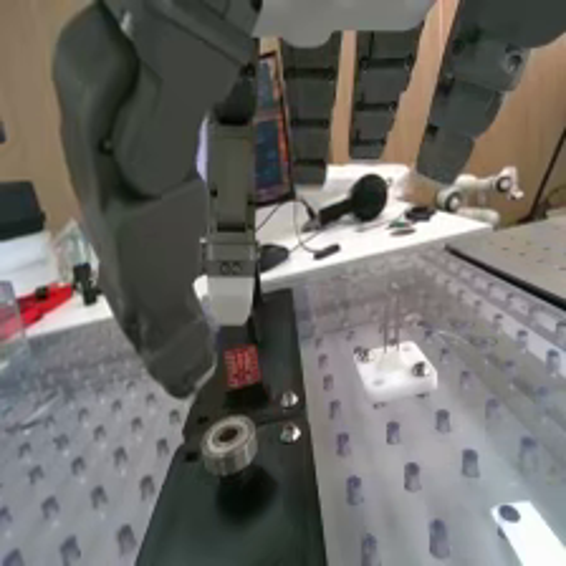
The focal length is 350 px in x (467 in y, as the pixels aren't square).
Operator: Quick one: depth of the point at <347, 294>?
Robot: The point at <347, 294> sits about 33.5 centimetres away.
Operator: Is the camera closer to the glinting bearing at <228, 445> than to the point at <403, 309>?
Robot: yes
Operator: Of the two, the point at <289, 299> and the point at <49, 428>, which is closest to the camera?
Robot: The point at <49, 428> is nearer the lens.
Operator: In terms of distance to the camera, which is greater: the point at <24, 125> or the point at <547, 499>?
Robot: The point at <24, 125>, by depth.
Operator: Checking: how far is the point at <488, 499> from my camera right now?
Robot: The depth is 12.7 centimetres.
